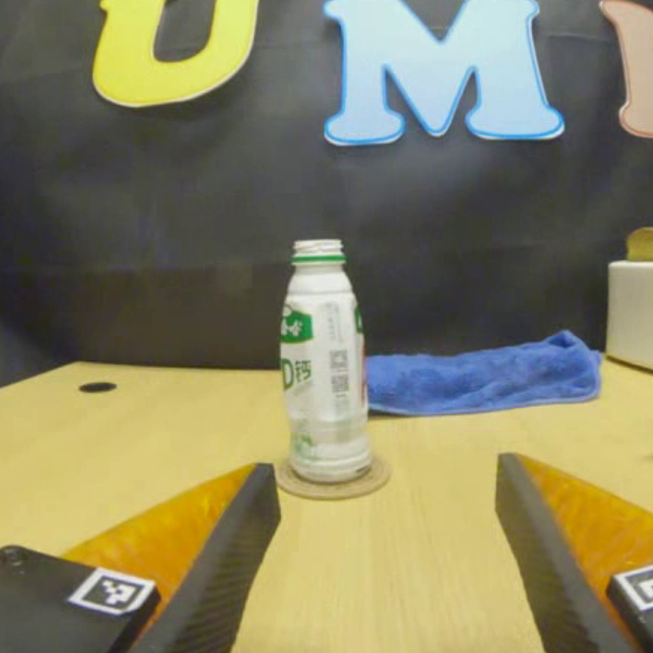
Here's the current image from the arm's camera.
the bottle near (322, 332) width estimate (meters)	0.063
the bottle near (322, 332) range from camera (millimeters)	348
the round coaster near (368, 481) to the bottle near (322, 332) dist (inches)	6.0
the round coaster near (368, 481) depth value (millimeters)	363
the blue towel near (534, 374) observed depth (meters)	0.580
